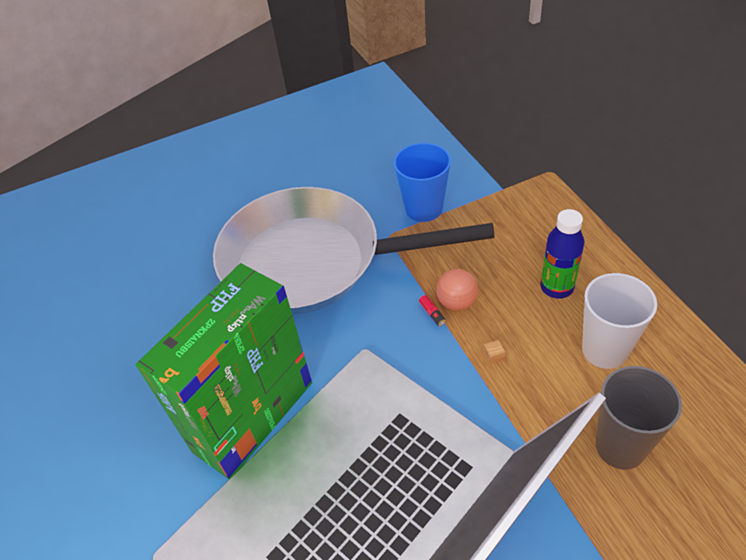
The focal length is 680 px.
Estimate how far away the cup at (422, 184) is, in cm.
102.0
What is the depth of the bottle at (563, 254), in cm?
85.5
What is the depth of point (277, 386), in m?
0.814
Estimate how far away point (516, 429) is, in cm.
82.2
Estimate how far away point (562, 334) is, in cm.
90.4
